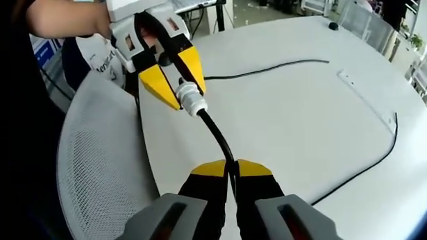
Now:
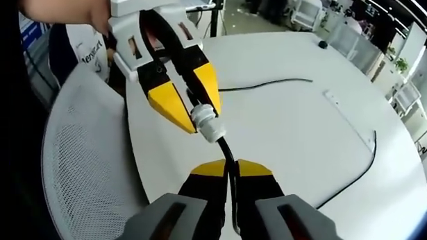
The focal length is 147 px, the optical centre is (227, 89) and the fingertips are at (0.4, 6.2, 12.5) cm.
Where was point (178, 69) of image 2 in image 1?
[170, 58]
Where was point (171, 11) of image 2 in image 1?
[160, 10]
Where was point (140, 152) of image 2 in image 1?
[154, 150]
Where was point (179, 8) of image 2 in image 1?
[168, 7]
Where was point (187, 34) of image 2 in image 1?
[174, 26]
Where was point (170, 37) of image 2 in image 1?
[159, 31]
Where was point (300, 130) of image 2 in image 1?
[314, 113]
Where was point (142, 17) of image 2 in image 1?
[137, 19]
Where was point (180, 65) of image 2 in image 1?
[170, 53]
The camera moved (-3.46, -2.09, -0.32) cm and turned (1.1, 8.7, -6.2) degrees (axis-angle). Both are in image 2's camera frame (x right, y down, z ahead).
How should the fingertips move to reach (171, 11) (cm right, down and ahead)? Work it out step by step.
Same point in image 1: (160, 10)
Lens distortion: too large to triangulate
Estimated depth ≈ 13.3 cm
Right of the camera ≈ -6.0 cm
Down from the camera ≈ -8.3 cm
From the fingertips = (right, down, depth) − fingertips = (-6.0, -8.3, 13.3) − (0.4, 6.2, 12.5) = (-6.4, -14.5, 0.8) cm
Between the fingers? no
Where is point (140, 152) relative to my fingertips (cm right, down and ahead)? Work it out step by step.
Same point in image 1: (154, 150)
Lens distortion: too large to triangulate
Estimated depth ≈ 23.6 cm
Right of the camera ≈ -17.2 cm
Down from the camera ≈ 12.5 cm
From the fingertips = (right, down, depth) − fingertips = (-17.2, 12.5, 23.6) − (0.4, 6.2, 12.5) = (-17.6, 6.3, 11.1) cm
Between the fingers? no
